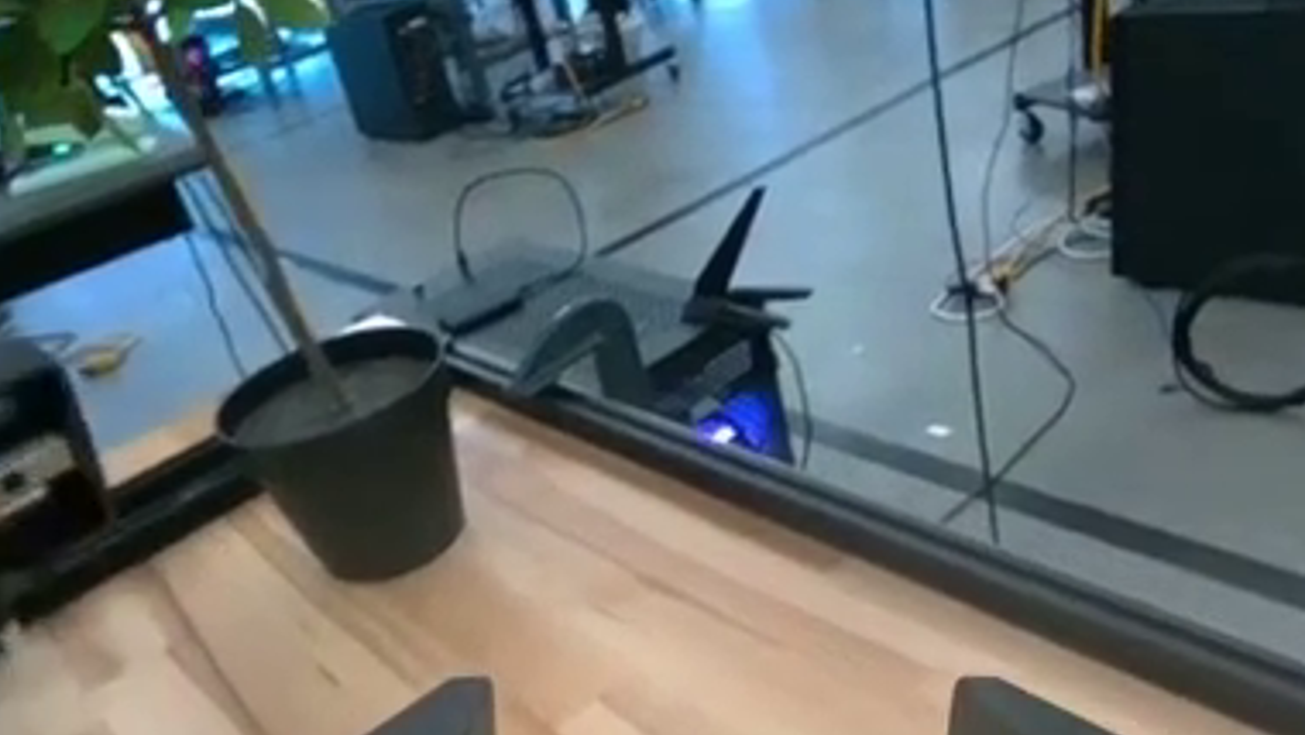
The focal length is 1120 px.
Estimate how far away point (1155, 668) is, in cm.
40.5
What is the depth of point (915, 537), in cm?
48.7
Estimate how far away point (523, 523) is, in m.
0.598
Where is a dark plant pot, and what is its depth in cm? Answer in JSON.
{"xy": [355, 465], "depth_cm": 52.7}
